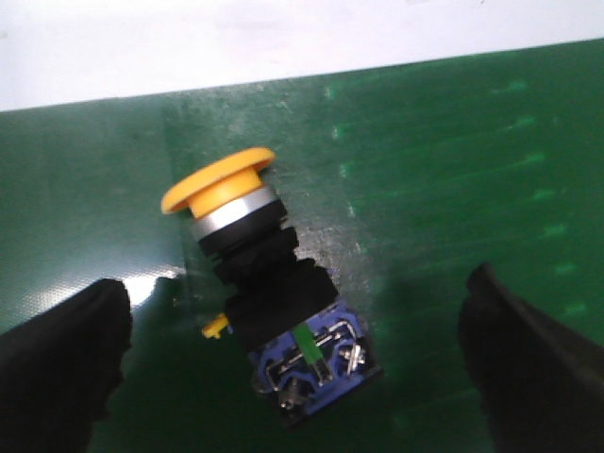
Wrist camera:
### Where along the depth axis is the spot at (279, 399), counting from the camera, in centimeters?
13.5 cm

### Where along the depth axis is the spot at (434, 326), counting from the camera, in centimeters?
16.9 cm

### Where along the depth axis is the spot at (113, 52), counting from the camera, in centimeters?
17.3 cm

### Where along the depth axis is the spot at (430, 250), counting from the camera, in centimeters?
17.3 cm

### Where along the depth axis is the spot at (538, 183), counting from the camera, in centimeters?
18.2 cm

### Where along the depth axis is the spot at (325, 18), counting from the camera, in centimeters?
18.6 cm

